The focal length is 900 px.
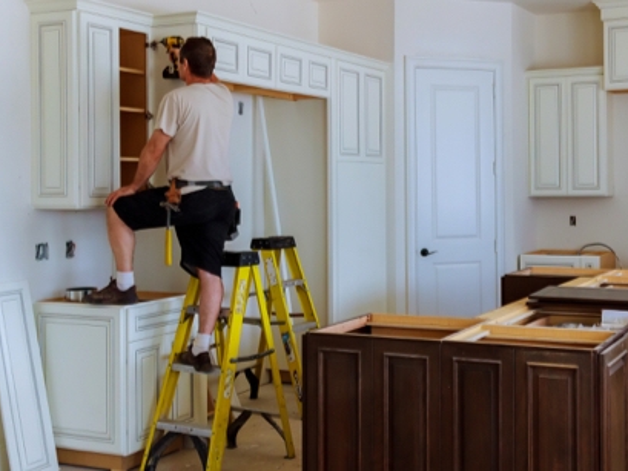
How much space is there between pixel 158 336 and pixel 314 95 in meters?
2.01

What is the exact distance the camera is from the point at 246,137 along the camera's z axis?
6.18 meters

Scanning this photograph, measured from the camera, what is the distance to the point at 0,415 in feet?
14.9

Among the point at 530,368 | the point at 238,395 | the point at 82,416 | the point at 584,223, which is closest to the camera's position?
the point at 530,368

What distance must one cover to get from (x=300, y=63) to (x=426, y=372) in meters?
2.98

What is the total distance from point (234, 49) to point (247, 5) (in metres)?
1.16

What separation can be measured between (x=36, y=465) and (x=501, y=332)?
8.03ft

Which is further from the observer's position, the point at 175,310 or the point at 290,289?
the point at 290,289

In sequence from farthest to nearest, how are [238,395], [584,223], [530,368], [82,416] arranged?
[584,223] → [238,395] → [82,416] → [530,368]

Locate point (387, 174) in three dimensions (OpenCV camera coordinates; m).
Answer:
(0.55, -0.46, 6.66)

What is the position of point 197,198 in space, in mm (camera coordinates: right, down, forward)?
(-543, -173, 4292)

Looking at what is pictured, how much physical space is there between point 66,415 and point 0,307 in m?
0.64

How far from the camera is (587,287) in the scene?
15.5 feet

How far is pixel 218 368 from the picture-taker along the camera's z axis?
434cm

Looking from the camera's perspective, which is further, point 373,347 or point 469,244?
point 469,244

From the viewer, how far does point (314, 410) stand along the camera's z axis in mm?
3449

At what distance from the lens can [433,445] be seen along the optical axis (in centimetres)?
323

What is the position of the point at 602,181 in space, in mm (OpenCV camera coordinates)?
(2335, -436, 7075)

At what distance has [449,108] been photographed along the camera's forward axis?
686 cm

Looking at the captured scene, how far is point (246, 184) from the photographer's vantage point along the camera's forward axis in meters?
6.18

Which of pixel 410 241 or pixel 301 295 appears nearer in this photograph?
pixel 301 295

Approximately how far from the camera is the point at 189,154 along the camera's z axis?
4.29 meters

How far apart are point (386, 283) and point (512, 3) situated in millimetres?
2465
